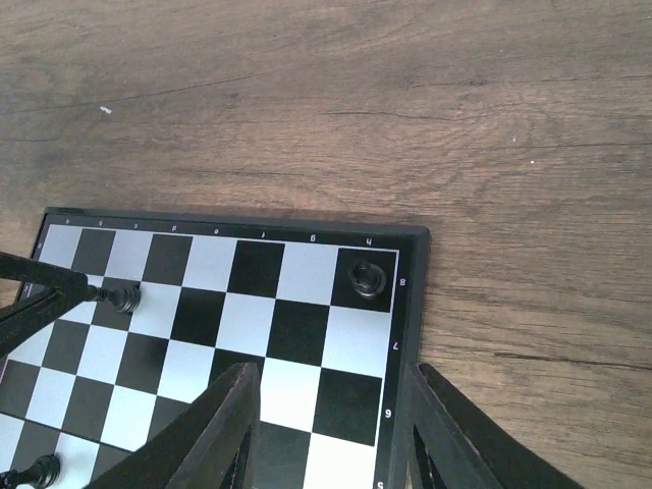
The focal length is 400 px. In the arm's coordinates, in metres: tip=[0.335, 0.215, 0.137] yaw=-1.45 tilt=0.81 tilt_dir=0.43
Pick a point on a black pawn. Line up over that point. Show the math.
Black pawn: pixel (368, 277)
Spot straight below the gripper: (395, 383)
Error right in the picture: about -0.006 m
Error up in the picture: about 0.046 m
Picture right, in the arm's axes = (cos(yaw), sin(yaw)) = (cos(-1.45), sin(-1.45)) = (0.121, -0.993)
Picture up, in the arm's axes = (-sin(yaw), cos(yaw)) = (0.993, 0.121)
Move = error right * picture right + error up * picture up = -0.006 * (0.121, -0.993) + 0.046 * (0.993, 0.121) = (0.045, 0.012) m
New position = tip + move = (0.335, 0.215) + (0.045, 0.012) = (0.380, 0.227) m
Distance to move = sqrt(0.045^2 + 0.012^2) = 0.047 m
Lined up already (within 0.02 m)? 0.047 >= 0.02, so no
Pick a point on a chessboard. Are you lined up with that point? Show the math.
Chessboard: pixel (238, 289)
Spot straight below the gripper: (395, 383)
Error right in the picture: about -0.086 m
Error up in the picture: about 0.050 m
Picture right, in the arm's axes = (cos(yaw), sin(yaw)) = (cos(-1.45), sin(-1.45)) = (0.121, -0.993)
Picture up, in the arm's axes = (-sin(yaw), cos(yaw)) = (0.993, 0.121)
Move = error right * picture right + error up * picture up = -0.086 * (0.121, -0.993) + 0.050 * (0.993, 0.121) = (0.039, 0.091) m
New position = tip + move = (0.335, 0.215) + (0.039, 0.091) = (0.374, 0.306) m
Distance to move = sqrt(0.039^2 + 0.091^2) = 0.099 m
Lined up (within 0.02 m)? 0.099 >= 0.02, so no
